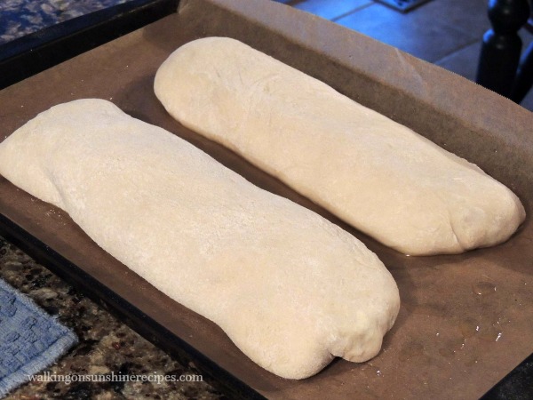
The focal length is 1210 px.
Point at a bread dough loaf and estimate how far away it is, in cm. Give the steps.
Position in the image: (336, 149)
Opposite edges: (165, 61), (506, 237)
Size in pixels = √((506 - 165)² + (237 - 61)²) = 384 px
Physical size ≈ 29.0 cm
Distance from the camera = focal length · physical size / size in pixels = 1210 · 29.0 / 384 = 91.4 cm
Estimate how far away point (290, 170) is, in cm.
92.6
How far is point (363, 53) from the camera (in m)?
1.002
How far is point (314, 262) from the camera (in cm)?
80.8
